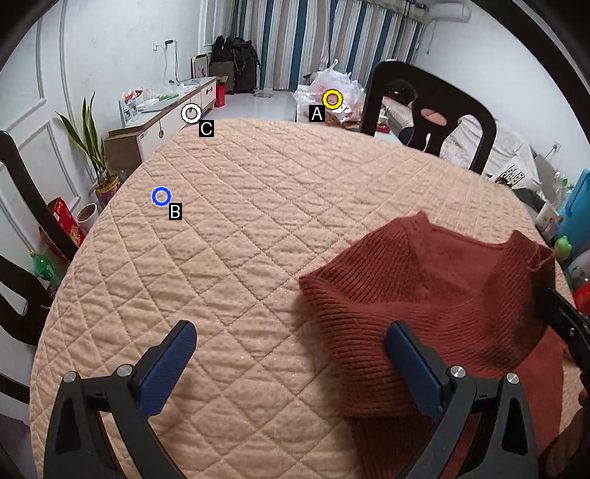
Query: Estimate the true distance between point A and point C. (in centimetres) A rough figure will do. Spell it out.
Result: one hundred thirty-five centimetres
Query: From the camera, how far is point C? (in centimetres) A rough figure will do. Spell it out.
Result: one hundred seventy-three centimetres
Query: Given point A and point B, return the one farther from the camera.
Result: point A
